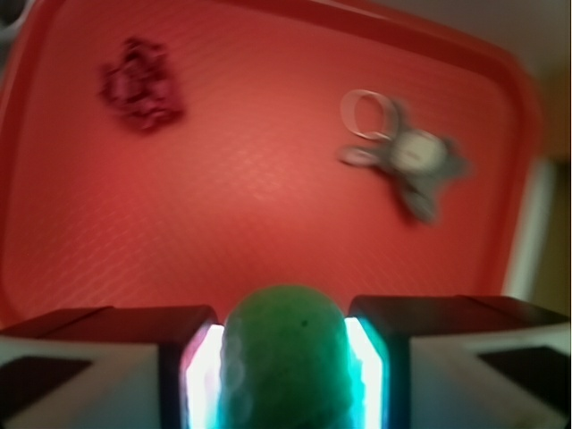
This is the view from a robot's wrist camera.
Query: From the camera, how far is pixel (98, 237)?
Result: Approximately 8.5 inches
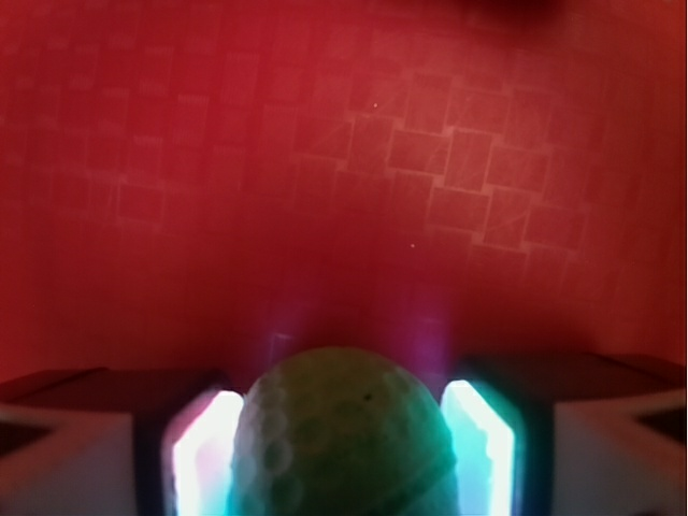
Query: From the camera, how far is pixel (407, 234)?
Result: Approximately 2.5 inches
